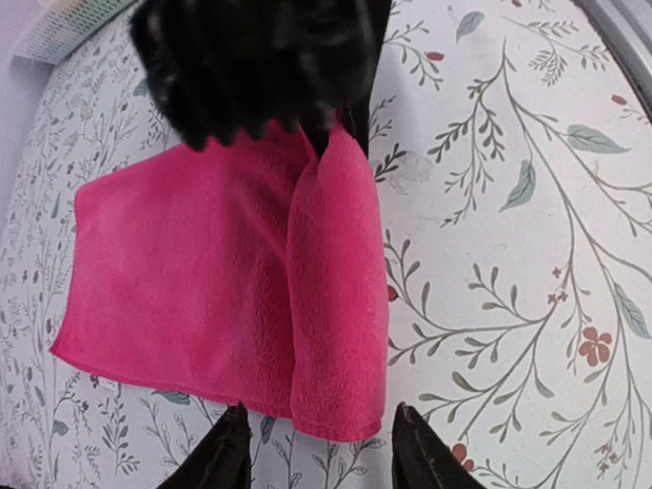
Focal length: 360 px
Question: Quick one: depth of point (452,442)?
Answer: 129 millimetres

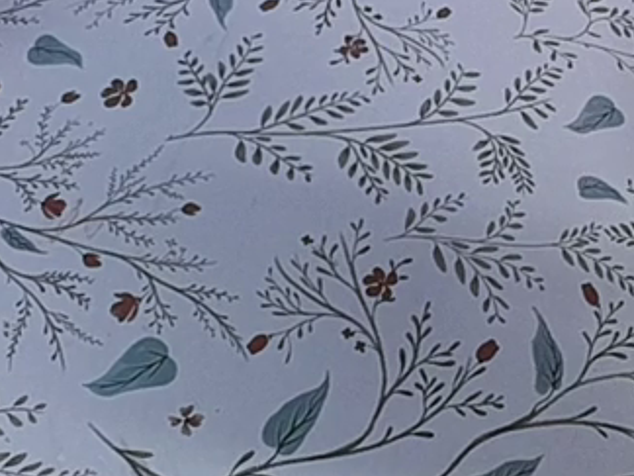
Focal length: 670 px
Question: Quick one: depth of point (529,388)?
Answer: 235 millimetres

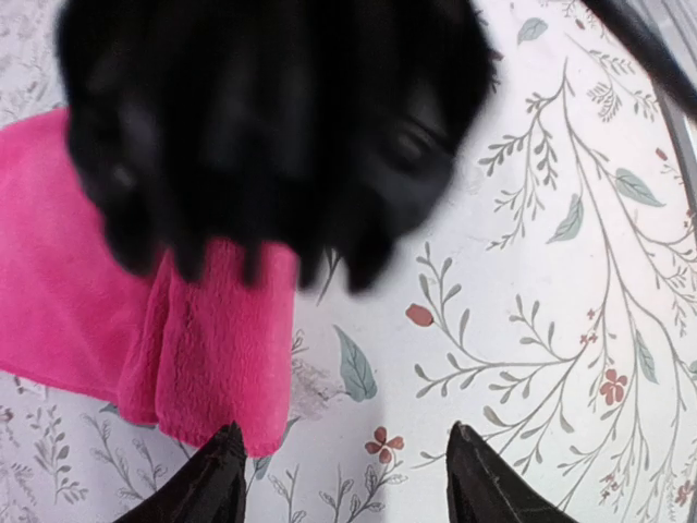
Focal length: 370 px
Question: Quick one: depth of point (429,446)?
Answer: 133 millimetres

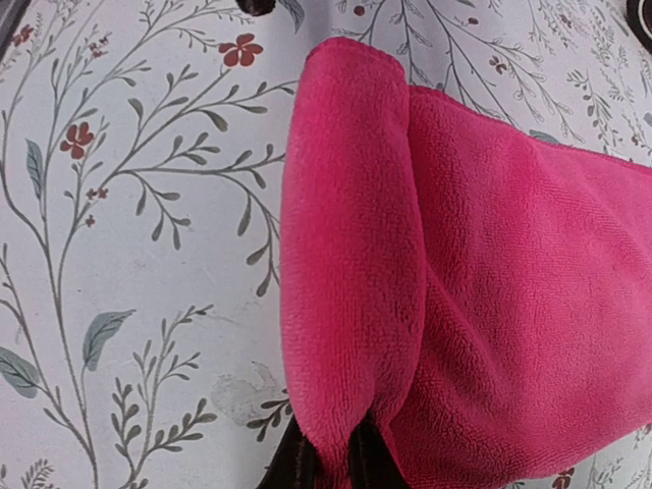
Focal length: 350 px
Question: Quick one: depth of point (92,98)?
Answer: 113 millimetres

